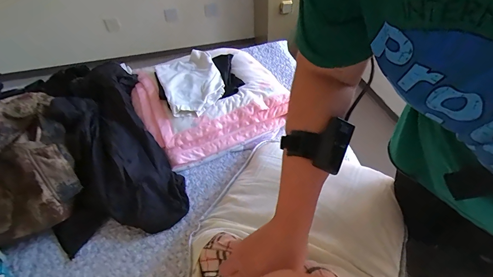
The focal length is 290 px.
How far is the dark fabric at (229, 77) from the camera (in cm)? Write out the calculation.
Endpoints: (223, 54), (231, 95)
Actual size ≈ 14.6 cm
Size in pixels = √((231 − 223)² + (95 − 54)²) = 42 px
Distance from the camera = focal length × actual size / size in pixels = 290 × 14.6 / 42 = 100.8 cm
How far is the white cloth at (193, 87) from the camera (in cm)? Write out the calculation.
Endpoints: (176, 60), (200, 115)
Actual size ≈ 20.3 cm
Size in pixels = √((200 − 176)² + (115 − 60)²) = 60 px
Distance from the camera = focal length × actual size / size in pixels = 290 × 20.3 / 60 = 98.1 cm
